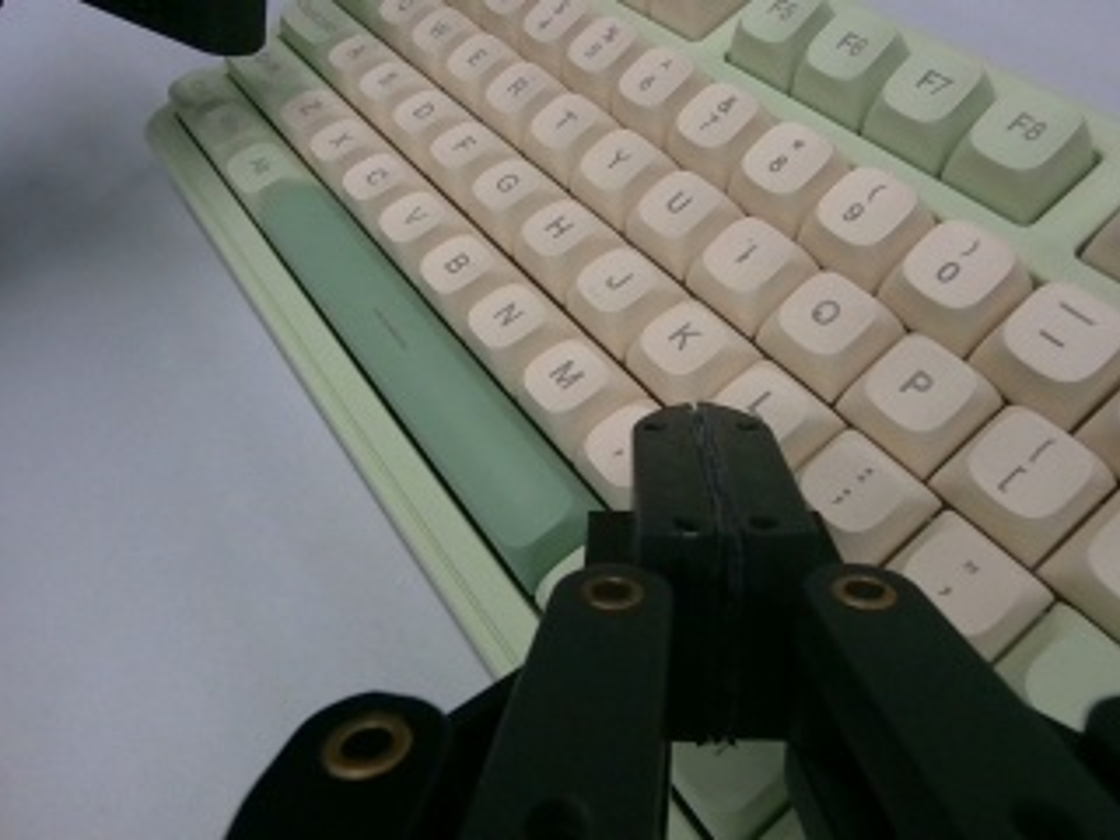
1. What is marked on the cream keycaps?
They are printed with dark letters, numbers and punctuation symbols.
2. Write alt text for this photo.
A black robotic gripper hovers over a pastel green and cream keyboard on a pale surface.
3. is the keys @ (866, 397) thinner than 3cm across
Yes
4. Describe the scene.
A black gripper with closed jaws is positioned over a keyboard with cream and green keys. The keyboard sits at an angle on a plain, pale surface. Another dark object pokes into view at the top left.
